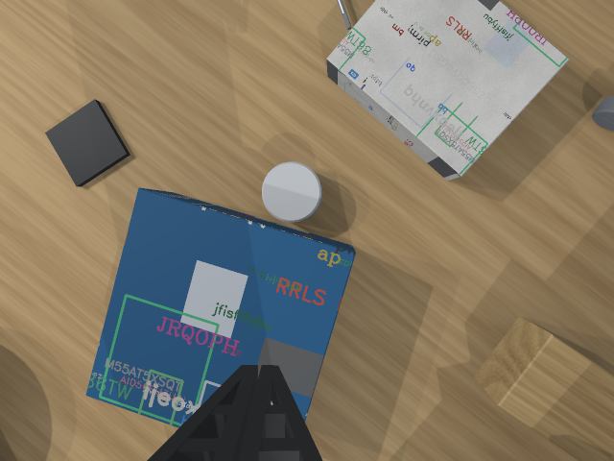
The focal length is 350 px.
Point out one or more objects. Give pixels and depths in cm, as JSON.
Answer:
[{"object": "box", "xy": [214, 305], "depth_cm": 20.3}, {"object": "block", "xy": [553, 391], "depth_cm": 19.7}, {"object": "tile", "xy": [87, 143], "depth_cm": 24.8}, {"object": "cylinder", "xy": [292, 192], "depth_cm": 22.0}]

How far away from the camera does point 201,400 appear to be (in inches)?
8.11

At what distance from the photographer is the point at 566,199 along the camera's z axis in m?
0.226

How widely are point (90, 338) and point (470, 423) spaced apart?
28.1 cm

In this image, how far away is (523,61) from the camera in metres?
0.198

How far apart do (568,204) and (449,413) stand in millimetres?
162

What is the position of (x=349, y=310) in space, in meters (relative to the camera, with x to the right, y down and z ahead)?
(0.030, 0.056, 0.242)

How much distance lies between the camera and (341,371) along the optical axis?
244 millimetres

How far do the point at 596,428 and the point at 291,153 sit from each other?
0.245 metres

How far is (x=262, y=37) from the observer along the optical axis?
0.783ft

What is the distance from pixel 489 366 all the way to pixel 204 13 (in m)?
0.308

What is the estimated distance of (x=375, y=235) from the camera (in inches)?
9.37

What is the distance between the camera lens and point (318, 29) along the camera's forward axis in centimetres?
23.5

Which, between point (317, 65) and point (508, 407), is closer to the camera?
point (508, 407)

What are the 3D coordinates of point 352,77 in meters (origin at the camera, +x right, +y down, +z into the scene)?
(0.027, -0.092, 0.207)

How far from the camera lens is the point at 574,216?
226 mm

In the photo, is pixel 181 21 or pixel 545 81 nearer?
pixel 545 81

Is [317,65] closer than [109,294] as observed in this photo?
Yes
